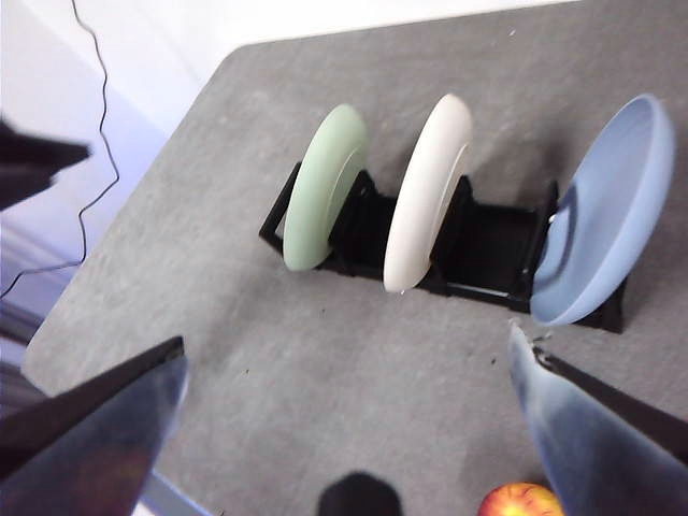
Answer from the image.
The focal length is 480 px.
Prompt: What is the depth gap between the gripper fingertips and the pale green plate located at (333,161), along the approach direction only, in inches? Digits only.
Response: 14.5

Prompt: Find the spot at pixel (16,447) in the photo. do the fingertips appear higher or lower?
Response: higher

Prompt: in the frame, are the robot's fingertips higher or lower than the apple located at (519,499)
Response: higher

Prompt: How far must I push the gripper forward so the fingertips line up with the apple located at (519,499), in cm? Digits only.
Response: 15.0

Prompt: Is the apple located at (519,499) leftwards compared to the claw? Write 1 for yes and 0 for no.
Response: 0

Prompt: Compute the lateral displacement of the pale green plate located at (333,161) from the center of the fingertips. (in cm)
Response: 1.8 to the left

